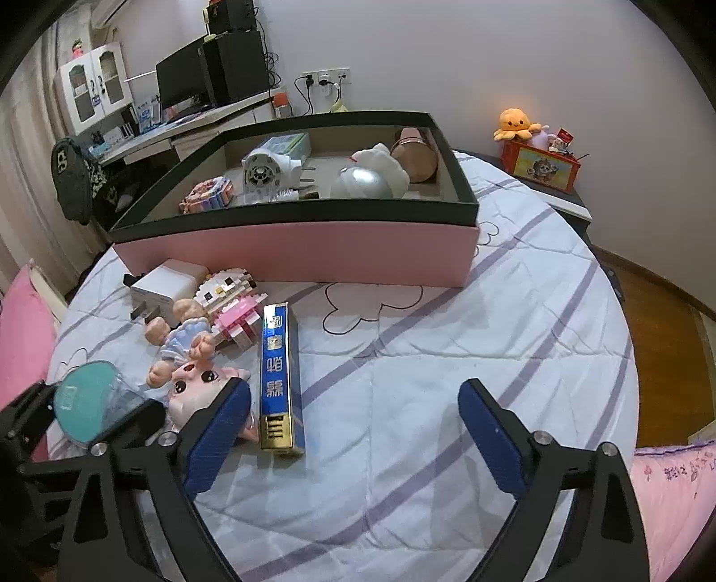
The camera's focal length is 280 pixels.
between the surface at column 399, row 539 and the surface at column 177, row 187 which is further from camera The surface at column 177, row 187
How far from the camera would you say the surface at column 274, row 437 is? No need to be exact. About 10 centimetres
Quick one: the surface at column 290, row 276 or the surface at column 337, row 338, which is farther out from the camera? The surface at column 290, row 276
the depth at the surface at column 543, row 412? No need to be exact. About 11 centimetres
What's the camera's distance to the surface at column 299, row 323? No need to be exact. About 16 centimetres
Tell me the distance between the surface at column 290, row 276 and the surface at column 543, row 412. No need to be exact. About 17 centimetres
